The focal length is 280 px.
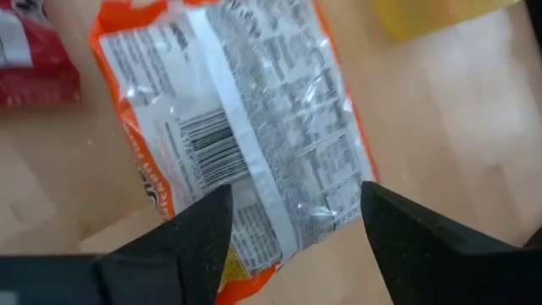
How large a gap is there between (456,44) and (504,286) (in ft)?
0.716

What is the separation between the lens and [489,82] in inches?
8.74

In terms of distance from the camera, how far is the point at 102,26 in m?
0.095

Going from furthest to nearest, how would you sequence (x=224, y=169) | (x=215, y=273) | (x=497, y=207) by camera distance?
1. (x=497, y=207)
2. (x=224, y=169)
3. (x=215, y=273)

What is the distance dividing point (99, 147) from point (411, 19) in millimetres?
194

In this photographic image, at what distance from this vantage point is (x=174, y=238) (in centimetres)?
6.4

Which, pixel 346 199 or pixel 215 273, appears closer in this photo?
pixel 215 273

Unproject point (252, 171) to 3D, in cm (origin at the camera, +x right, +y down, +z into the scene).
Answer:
(-0.7, 0.7, 10.9)

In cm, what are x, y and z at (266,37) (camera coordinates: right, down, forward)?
(-0.2, -4.9, 11.6)

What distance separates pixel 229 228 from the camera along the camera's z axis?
3.72 inches

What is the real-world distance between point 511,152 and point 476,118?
0.052 m

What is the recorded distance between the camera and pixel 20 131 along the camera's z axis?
0.382 ft

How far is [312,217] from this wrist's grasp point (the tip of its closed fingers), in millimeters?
16

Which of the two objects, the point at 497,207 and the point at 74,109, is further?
the point at 497,207

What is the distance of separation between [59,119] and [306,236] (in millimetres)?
121

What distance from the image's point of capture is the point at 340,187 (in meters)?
0.126

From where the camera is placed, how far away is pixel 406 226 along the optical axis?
0.248ft

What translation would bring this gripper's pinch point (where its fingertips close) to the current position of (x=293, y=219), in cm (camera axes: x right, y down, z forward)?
(-0.1, 0.9, 0.7)

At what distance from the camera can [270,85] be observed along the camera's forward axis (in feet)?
0.374

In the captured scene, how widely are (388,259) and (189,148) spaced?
7.8 centimetres

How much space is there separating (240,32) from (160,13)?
0.031 meters

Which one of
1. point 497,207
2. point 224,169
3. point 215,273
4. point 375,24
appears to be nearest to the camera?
point 215,273

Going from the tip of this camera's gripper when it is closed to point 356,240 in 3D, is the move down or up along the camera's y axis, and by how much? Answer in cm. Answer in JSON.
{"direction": "down", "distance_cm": 3.7}

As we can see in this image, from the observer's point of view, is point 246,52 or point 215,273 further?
point 246,52

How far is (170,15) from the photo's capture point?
10.1 centimetres

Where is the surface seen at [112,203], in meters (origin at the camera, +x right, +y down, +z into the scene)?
(-0.075, 0.024, 0.129)

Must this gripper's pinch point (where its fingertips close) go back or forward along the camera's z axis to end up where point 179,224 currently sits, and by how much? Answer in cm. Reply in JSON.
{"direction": "back", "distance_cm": 3.8}
